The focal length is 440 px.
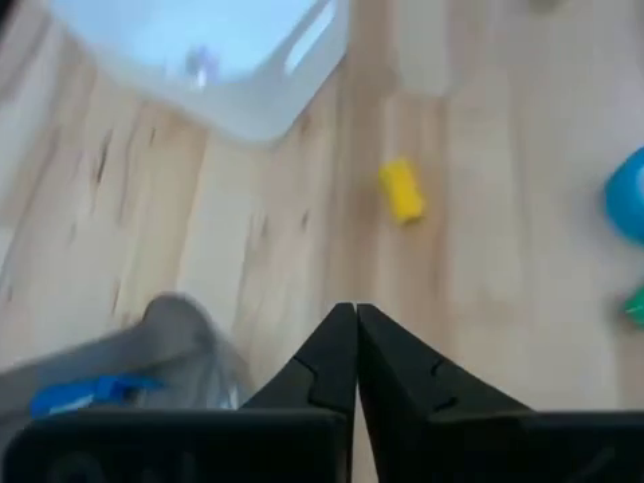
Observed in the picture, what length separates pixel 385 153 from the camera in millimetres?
305

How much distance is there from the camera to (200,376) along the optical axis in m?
0.259

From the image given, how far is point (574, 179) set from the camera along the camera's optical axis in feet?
0.928

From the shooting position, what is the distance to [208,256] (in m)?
0.288

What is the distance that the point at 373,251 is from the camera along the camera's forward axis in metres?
0.278

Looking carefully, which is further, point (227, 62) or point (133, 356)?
point (227, 62)

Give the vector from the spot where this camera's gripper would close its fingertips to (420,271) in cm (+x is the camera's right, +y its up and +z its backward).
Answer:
(5.2, 0.1, -16.0)

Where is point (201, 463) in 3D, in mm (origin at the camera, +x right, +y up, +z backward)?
(-10, -19, -36)

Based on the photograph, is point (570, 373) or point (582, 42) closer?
point (570, 373)

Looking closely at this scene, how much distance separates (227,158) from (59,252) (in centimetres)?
13.5

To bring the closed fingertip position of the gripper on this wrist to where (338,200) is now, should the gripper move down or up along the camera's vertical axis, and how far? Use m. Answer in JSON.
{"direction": "up", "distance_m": 0.048}

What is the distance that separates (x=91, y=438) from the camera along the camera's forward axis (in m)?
0.035

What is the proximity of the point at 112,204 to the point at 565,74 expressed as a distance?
34.1 cm

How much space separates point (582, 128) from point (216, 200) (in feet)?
0.841

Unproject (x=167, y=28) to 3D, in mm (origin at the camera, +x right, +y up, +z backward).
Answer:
(-134, 183, -372)

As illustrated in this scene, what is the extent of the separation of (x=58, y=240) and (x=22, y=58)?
0.197 meters

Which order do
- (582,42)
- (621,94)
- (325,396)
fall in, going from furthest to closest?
(582,42) → (621,94) → (325,396)

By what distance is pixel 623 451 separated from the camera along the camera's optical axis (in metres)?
0.036

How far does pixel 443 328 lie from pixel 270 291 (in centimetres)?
10.7

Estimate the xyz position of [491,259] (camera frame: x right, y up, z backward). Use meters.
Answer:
(0.104, -0.011, -0.268)

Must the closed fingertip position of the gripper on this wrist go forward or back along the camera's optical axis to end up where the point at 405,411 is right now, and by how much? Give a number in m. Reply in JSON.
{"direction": "back", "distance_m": 0.044}

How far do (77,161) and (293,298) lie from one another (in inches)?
8.07

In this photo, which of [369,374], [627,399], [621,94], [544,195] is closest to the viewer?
[369,374]

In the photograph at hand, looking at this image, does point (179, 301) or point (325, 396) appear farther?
point (179, 301)

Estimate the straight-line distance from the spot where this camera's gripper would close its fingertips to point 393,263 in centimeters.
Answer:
16.8

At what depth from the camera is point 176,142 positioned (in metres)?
0.328

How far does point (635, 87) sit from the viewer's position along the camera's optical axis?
11.97 inches
